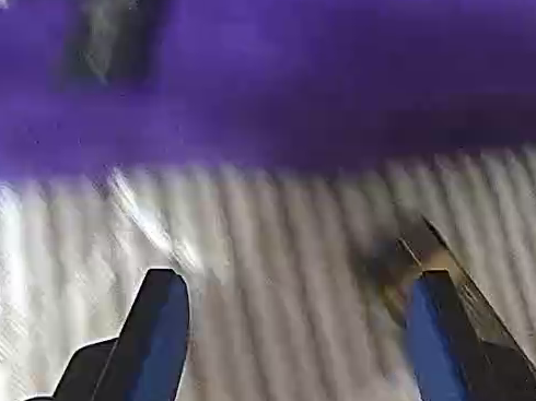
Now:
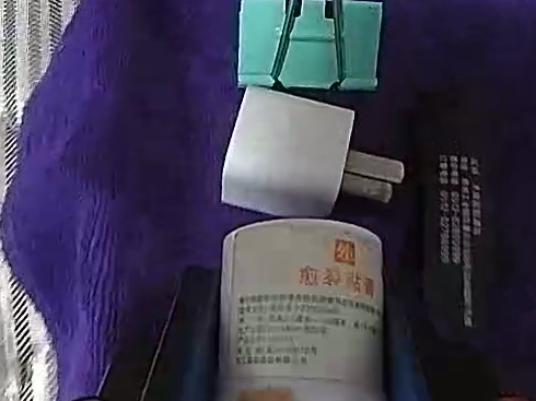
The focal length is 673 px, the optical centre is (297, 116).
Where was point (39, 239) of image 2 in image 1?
out of view
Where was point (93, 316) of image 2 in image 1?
out of view
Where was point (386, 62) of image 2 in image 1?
out of view
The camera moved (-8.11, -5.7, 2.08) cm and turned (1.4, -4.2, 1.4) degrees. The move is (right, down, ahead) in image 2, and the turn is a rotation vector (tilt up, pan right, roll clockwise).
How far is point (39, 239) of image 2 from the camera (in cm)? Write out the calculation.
In image 1: out of view, so can't triangulate
Depth by eye ≈ 14.0 cm
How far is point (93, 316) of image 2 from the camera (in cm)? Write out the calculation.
In image 1: out of view, so can't triangulate
Depth by eye ≈ 12.9 cm
